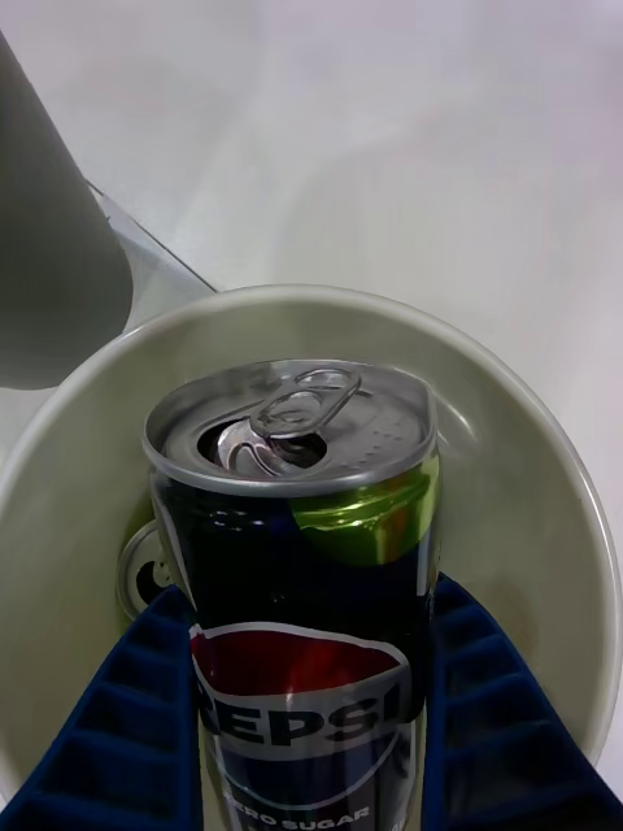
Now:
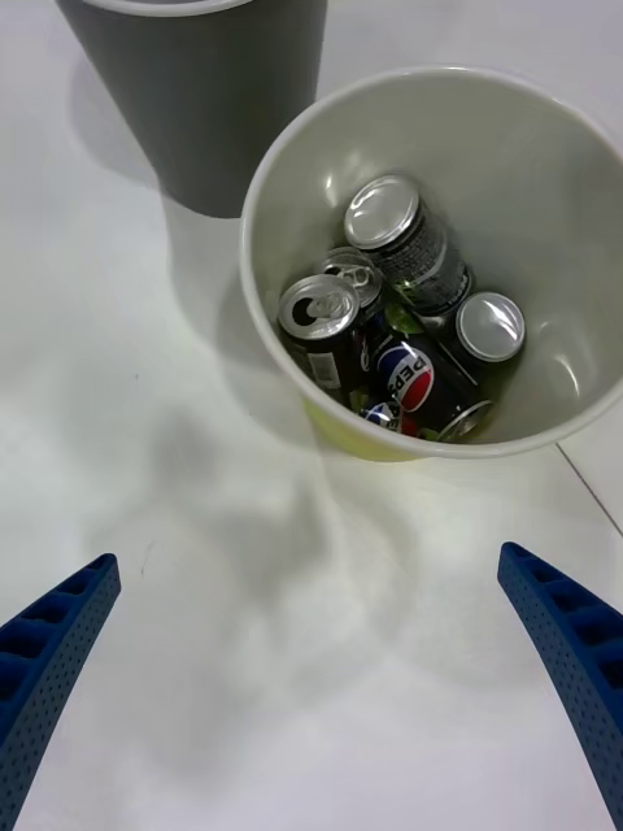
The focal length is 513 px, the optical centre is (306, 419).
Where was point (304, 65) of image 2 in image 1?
[58, 244]
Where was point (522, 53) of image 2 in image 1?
[354, 71]
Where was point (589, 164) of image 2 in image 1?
[460, 375]
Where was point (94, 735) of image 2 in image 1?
out of view
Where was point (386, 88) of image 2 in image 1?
[144, 347]
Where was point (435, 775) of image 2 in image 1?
out of view
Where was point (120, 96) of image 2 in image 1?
out of view
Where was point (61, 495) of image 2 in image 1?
out of view
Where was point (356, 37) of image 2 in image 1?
[150, 100]
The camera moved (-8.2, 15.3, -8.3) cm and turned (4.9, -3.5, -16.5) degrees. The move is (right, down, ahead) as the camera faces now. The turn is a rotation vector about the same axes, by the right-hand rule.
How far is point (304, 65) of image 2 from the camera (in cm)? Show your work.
In image 1: (58, 244)
Lens distortion: too large to triangulate
Estimated depth: about 35.7 cm
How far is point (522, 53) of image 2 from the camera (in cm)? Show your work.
In image 1: (354, 71)
Lens distortion: too large to triangulate
Estimated depth: about 53.4 cm
